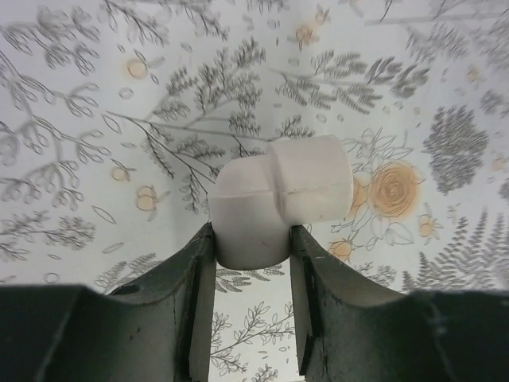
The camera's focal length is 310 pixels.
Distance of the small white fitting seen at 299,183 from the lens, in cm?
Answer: 12.3
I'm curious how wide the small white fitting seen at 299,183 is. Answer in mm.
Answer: 59
